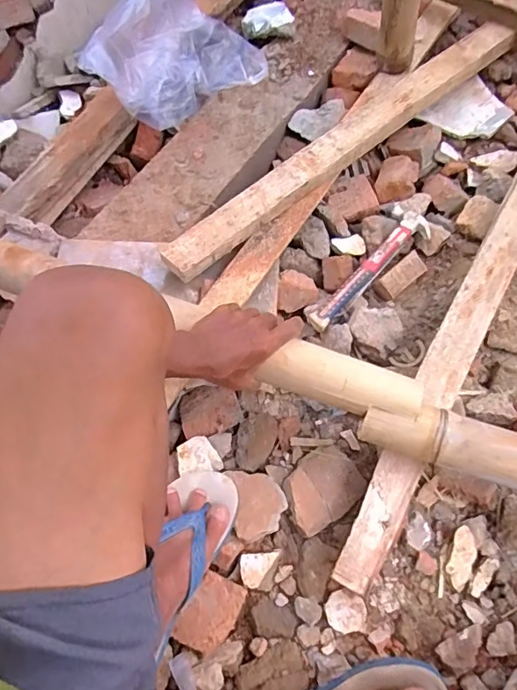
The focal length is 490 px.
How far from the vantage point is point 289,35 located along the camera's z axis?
1.069m

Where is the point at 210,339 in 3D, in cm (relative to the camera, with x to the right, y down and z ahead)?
(-5.1, -0.6, 53.2)

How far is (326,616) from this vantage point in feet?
1.927

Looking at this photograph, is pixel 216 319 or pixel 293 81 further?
pixel 293 81

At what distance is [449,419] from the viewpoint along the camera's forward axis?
22.26 inches

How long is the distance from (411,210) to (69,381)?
2.310 feet

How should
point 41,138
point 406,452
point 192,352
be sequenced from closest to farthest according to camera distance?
point 192,352 → point 406,452 → point 41,138

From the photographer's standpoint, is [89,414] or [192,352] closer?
[89,414]

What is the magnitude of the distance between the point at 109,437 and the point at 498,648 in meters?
0.541

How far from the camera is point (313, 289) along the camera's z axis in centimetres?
81.0

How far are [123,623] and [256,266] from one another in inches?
21.10

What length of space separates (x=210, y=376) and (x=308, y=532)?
24.7 centimetres

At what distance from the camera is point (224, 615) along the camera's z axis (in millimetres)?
576

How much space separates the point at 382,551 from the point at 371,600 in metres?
0.081

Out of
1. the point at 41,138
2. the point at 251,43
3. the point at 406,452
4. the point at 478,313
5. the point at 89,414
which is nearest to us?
the point at 89,414

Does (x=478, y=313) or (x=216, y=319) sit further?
(x=478, y=313)

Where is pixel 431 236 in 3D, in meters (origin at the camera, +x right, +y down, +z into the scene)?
(0.295, -0.185, 0.835)

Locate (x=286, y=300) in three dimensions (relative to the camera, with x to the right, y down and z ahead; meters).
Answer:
(0.047, -0.072, 0.798)

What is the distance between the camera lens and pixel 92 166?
0.897 m

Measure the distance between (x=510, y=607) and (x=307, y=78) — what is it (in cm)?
98.6

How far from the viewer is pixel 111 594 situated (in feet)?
1.159

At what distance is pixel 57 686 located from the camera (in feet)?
1.098

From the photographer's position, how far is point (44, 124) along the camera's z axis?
974 millimetres
